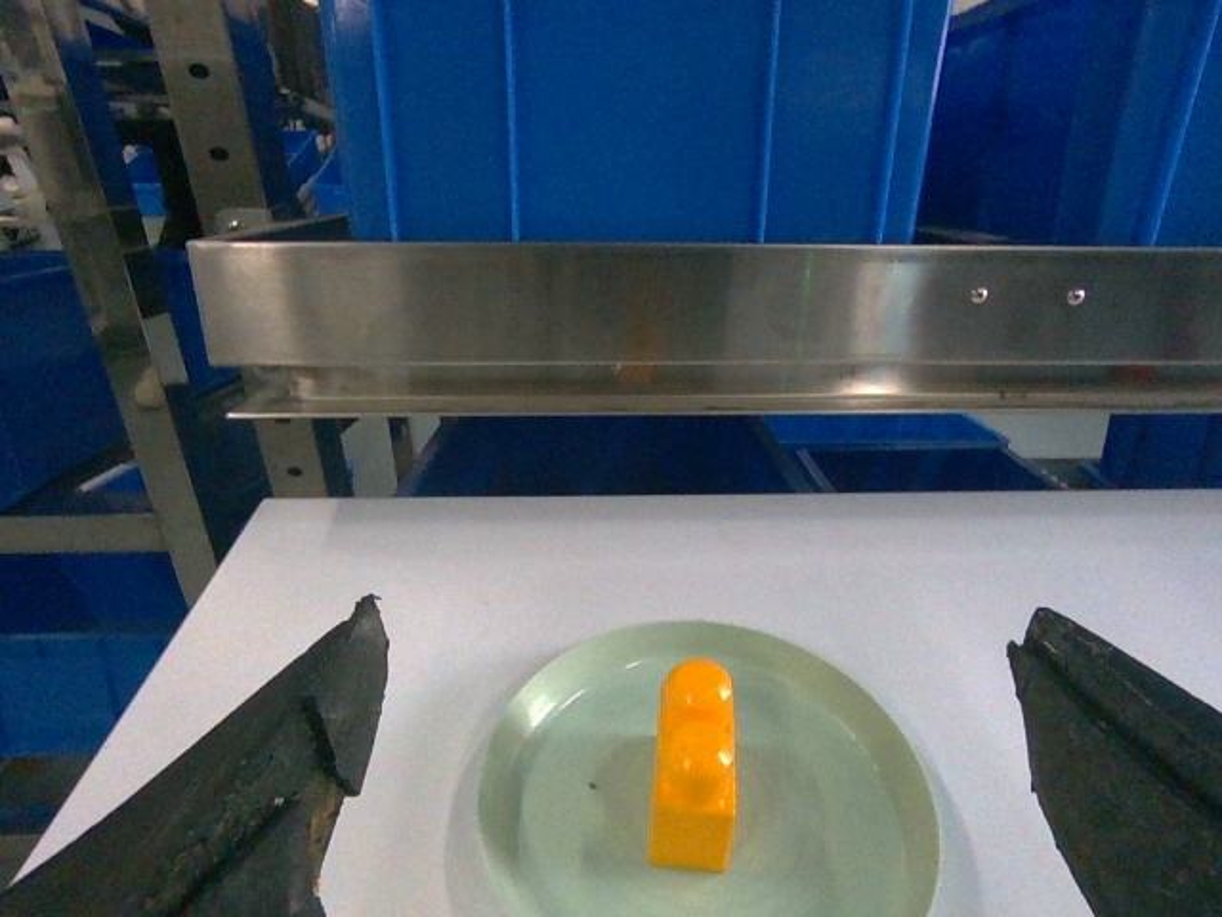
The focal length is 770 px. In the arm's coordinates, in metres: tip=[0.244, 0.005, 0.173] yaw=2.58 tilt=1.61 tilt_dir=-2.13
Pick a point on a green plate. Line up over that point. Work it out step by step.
Green plate: pixel (860, 841)
Where the gripper would land: below the image
Gap right in the image ~ 0.086 m
Gap up in the image ~ 0.121 m
Image right, in the arm's axes = (cos(yaw), sin(yaw)) = (cos(2.58), sin(2.58)) = (-0.846, 0.533)
Image up, in the arm's axes = (-sin(yaw), cos(yaw)) = (-0.533, -0.846)
Move = gap right * image right + gap up * image up = 0.086 * (-0.846, 0.533) + 0.121 * (-0.533, -0.846) = (-0.137, -0.057) m
New position = tip + move = (0.244, 0.005) + (-0.137, -0.057) = (0.107, -0.052) m
Length of the move = sqrt((-0.137)**2 + (-0.057)**2) = 0.148 m
Lined up to begin with (within 0.02 m)? 0.148 >= 0.02, so no
